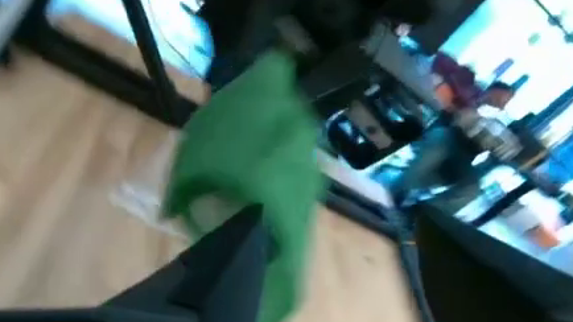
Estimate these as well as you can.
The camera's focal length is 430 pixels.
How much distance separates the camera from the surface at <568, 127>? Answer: around 3.426 metres
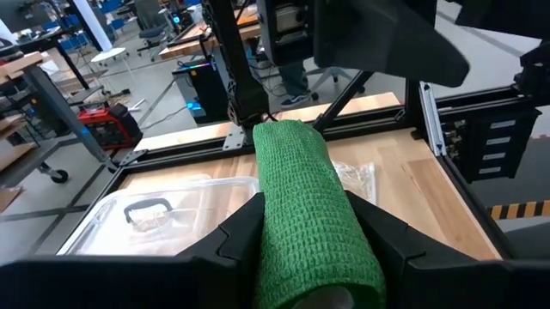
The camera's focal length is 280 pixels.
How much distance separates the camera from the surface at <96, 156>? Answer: around 2.236 metres
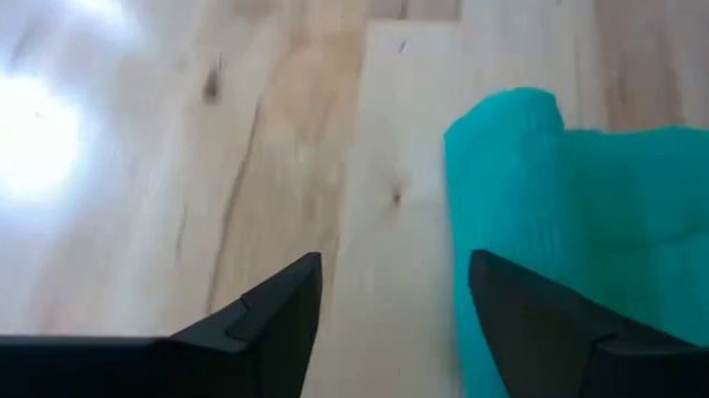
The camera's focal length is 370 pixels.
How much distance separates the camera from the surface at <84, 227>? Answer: around 0.161 metres
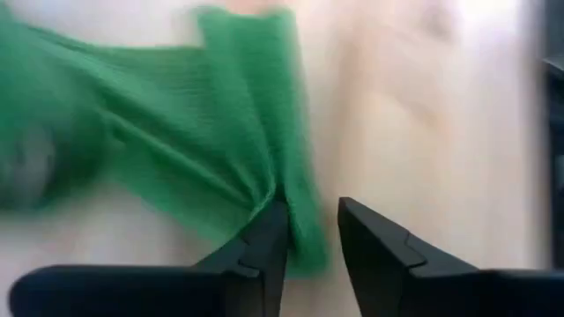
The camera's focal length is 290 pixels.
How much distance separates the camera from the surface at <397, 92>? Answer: around 0.139 metres
